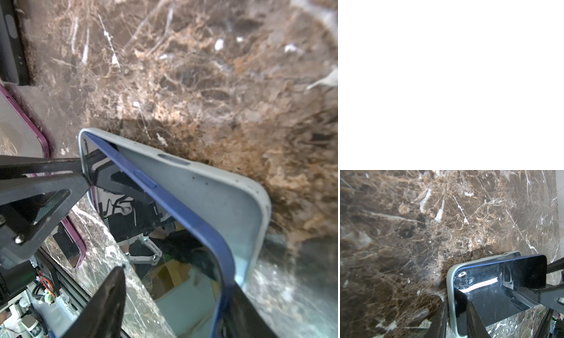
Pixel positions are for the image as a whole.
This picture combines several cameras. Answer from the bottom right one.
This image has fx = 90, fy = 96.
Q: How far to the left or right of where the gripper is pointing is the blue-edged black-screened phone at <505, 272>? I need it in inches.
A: 2.5 in right
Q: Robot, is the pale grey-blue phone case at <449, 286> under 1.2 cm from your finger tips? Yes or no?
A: No
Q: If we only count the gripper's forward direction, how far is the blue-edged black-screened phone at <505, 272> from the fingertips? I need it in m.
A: Approx. 0.035 m
